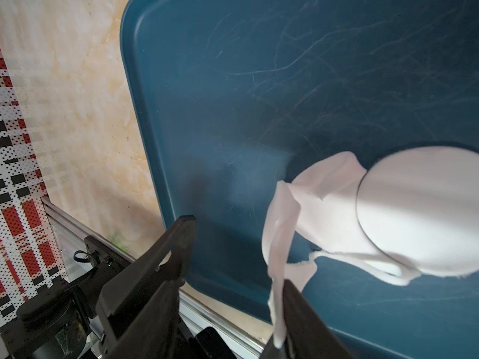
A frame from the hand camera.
1. As the image shows it, is the blue tray at pixel column 246, row 91 left or right of the round white dumpling wrapper at pixel column 440, row 214?
left
2. Say whether the round white dumpling wrapper at pixel column 440, row 214 appears up or down from the blue tray at pixel column 246, row 91 in the image.
down
